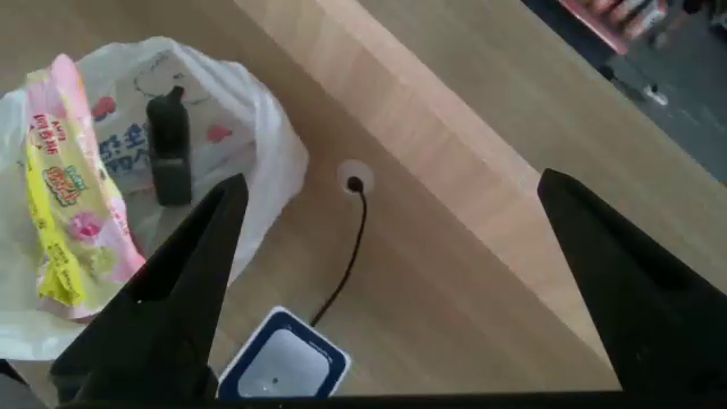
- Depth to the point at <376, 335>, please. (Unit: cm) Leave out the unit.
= 44.6
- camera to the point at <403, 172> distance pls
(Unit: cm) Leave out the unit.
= 54.4
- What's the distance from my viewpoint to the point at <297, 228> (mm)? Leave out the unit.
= 467
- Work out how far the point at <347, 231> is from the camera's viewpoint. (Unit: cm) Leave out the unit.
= 48.9
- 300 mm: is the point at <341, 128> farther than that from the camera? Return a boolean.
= true
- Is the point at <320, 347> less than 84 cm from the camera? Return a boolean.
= true
